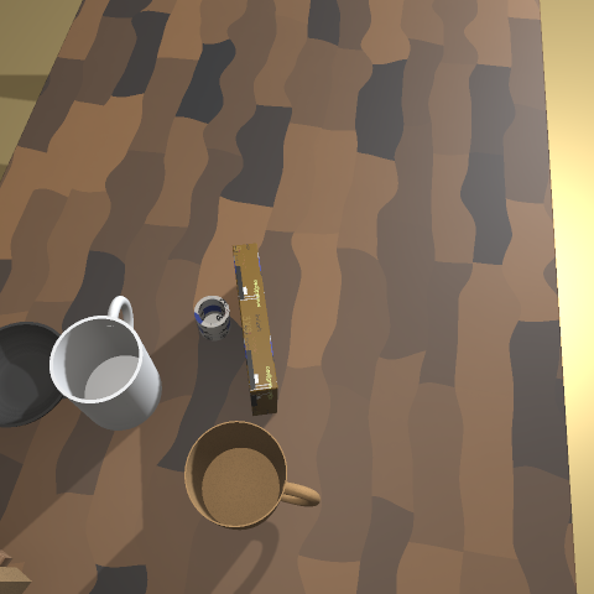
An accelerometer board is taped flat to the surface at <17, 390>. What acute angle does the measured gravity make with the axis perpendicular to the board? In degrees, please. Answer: Roughly 0 deg.
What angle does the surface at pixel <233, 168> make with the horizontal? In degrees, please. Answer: Roughly 0 deg.
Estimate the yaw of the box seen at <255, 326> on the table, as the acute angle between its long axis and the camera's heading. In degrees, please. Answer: Roughly 14 deg.
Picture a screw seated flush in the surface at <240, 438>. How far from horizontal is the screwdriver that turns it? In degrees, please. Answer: Roughly 3 deg.
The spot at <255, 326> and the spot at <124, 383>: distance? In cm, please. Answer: Roughly 15.8 cm.
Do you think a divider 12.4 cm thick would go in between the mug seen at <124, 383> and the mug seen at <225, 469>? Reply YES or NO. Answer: NO.
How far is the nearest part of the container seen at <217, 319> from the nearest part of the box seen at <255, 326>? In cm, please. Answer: Roughly 1.0 cm.
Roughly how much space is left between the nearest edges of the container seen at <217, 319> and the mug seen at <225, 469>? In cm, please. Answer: Roughly 11.0 cm.
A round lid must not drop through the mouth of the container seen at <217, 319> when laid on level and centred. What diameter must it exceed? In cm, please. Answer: Roughly 2.7 cm.
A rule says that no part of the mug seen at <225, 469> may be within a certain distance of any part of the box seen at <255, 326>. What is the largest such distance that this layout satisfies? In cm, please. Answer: Roughly 2.8 cm.
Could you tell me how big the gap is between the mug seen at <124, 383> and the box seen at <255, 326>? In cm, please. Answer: Roughly 8.8 cm.
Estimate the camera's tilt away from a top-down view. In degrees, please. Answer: Roughly 26 deg.
